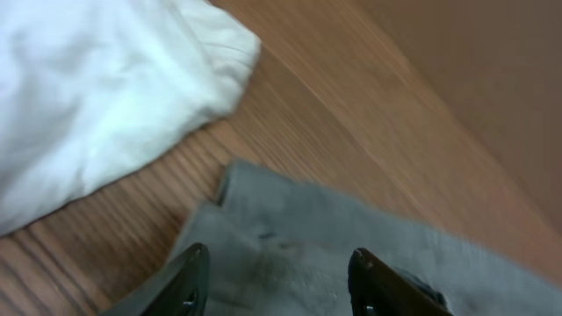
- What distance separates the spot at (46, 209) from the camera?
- Around 14.4 cm.
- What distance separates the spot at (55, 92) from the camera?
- Around 13.7 cm.
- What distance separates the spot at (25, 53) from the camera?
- Around 13.1 cm.
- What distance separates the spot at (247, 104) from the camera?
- Around 23.2 cm.
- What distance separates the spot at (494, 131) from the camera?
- Around 32.9 cm.
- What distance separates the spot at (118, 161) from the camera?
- Around 16.0 cm.
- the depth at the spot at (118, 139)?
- Its depth is about 15.7 cm.
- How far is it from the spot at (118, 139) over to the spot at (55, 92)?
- It's about 3.5 cm.
